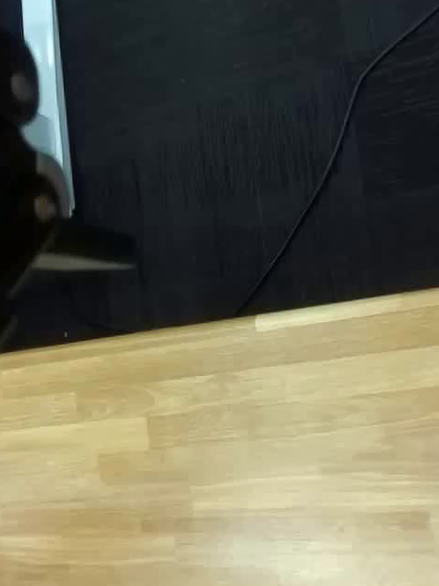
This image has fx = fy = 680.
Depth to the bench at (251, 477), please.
49.5 cm.

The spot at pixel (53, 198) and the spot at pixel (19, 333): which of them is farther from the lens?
The spot at pixel (19, 333).

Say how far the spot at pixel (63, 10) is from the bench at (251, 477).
145.4 cm.

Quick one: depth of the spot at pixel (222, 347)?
51.3 cm.

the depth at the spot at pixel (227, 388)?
50.8 cm.

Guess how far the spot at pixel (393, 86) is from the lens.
130.8 cm.

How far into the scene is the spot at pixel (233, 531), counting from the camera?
49.6 cm.

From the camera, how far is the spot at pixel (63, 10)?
164.2 cm.

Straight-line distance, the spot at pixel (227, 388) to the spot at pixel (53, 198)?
40.2 cm.

